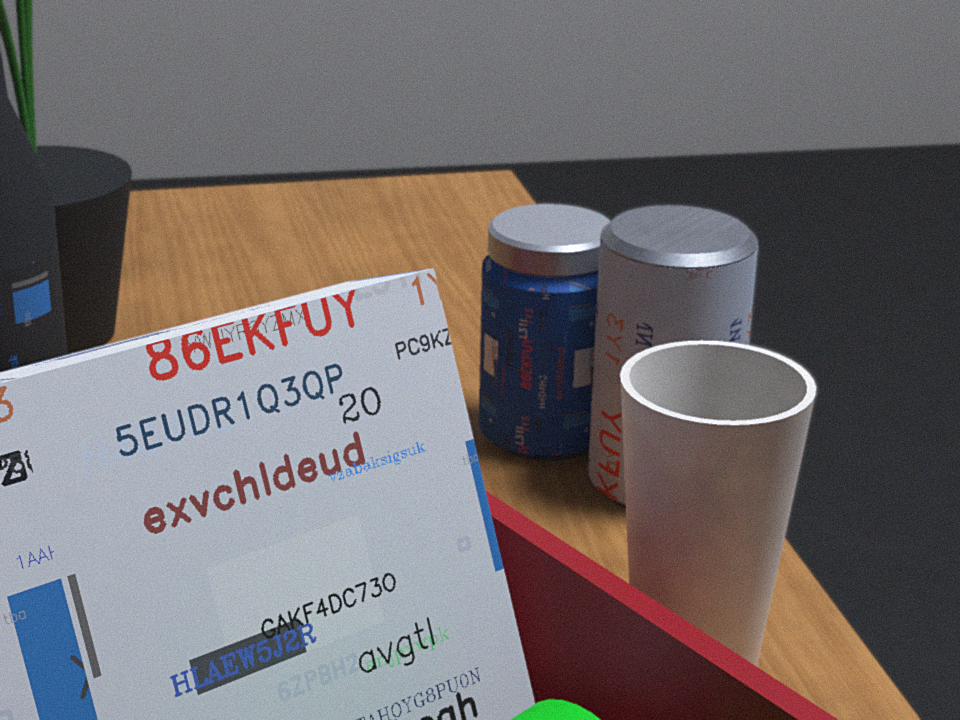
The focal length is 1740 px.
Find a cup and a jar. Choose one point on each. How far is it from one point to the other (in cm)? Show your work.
Cup: at (712, 480), depth ≈ 59.3 cm
Jar: at (539, 330), depth ≈ 76.6 cm
Offset in the image plane ≈ 7.6 cm
Depth offset = 76.6 - 59.3 = 17.3 cm
Distance = sqrt(offset in the image plane^2 + depth offset^2) = sqrt(7.6^2 + 17.3^2) = 18.9 cm
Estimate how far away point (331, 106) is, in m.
3.323
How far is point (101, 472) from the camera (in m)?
0.488
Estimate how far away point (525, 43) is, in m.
3.344
